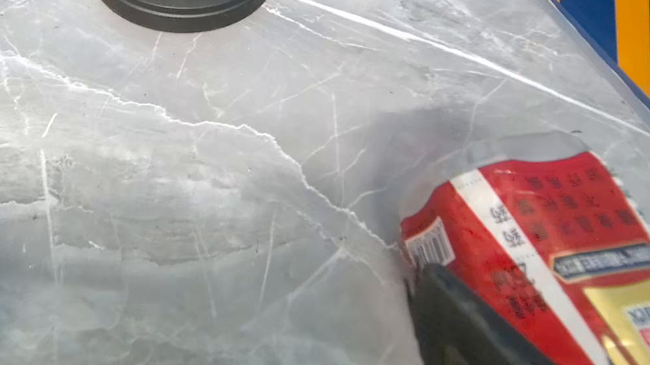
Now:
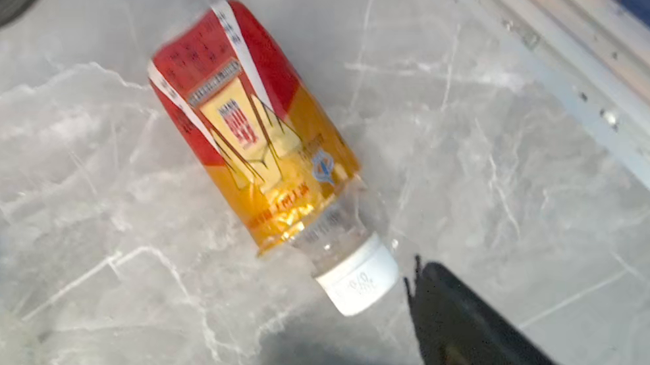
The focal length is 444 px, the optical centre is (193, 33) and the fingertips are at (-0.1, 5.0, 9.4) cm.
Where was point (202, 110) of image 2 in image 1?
[587, 293]
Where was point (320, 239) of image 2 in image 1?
out of view
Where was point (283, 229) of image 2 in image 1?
out of view
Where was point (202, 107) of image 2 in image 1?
[586, 288]
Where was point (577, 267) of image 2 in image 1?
out of view
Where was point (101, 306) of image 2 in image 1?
out of view
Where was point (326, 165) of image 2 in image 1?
out of view
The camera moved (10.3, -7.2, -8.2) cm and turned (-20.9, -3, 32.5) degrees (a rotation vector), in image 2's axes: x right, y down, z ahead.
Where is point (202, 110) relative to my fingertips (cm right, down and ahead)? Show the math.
Same point in image 1: (587, 293)
Lens distortion: small
With the camera's turn undone = (587, 293) rotated by (20.9, 3, -32.5) degrees = (645, -125)
Parallax in x = 645 - 202 = 443 px
Pixels from centre = 645 - 193 = 452 px
Depth = (focal length * move right - pixels from centre * move ahead) / parallax = (444 * 10.3 - 452 * (-8.2)) / 443 = (4573.2 - (-3706.4)) / 443 = 8279.6 / 443 = 18.7 cm
Right of the camera: about 0.4 cm
Down from the camera: about 3.0 cm
Offset = (right, down, depth) - fingertips = (0.4, 3.0, 18.7) - (-0.1, 5.0, 9.4) = (0.5, -2.0, 9.3) cm
Would closing now pinch that exact spot? no
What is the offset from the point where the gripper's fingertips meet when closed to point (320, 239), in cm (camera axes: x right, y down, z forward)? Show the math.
Same point in image 1: out of view, so can't triangulate
Depth: about 17.4 cm
Right of the camera: about 5.0 cm
Down from the camera: about 7.6 cm
Offset = (right, down, depth) - fingertips = (5.0, 7.6, 17.4) - (-0.1, 5.0, 9.4) = (5.1, 2.6, 8.0) cm
Would closing now pinch that exact spot? no
